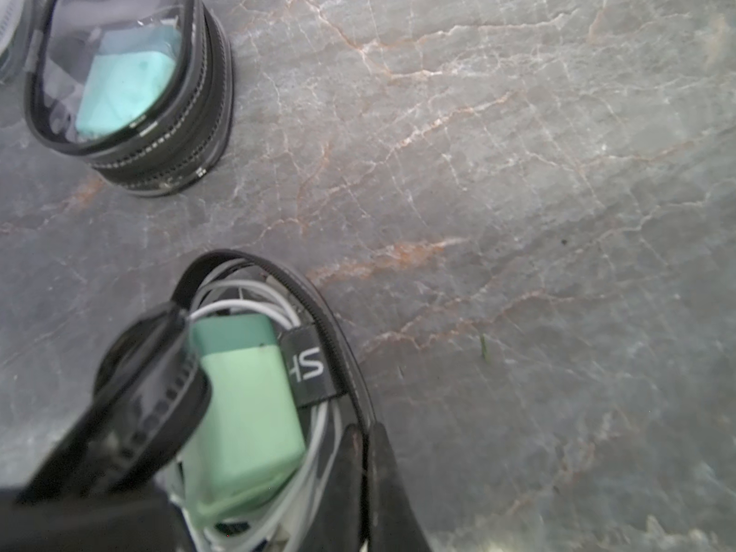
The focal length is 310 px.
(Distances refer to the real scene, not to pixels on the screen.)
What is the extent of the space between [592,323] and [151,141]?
7.37 inches

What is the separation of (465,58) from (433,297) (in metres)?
0.11

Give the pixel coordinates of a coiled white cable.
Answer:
[246, 290]

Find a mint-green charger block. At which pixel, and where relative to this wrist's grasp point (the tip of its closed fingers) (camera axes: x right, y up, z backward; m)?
[246,410], offset (-0.038, 0.008, -0.004)

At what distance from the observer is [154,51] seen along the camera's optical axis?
0.12 metres

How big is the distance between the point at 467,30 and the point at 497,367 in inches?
5.89

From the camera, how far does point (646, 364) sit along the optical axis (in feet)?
0.39

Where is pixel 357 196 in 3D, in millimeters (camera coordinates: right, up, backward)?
(-5, 34, -141)

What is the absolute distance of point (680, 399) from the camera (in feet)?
0.38

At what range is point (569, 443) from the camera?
0.12 metres

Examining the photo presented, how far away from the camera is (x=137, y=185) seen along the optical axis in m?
0.14

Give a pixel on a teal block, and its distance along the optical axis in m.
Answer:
[126, 90], 0.120 m

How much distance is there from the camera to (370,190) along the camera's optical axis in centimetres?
14.1

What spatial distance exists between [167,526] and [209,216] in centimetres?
11.6

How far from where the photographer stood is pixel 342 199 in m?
0.14

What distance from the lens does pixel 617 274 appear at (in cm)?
12.6

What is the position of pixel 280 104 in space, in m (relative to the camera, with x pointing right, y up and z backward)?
(-0.044, 0.081, -0.153)

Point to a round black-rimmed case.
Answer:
(326, 343)

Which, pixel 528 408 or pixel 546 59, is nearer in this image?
pixel 528 408

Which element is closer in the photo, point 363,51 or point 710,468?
point 710,468

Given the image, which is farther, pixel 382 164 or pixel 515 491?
pixel 382 164
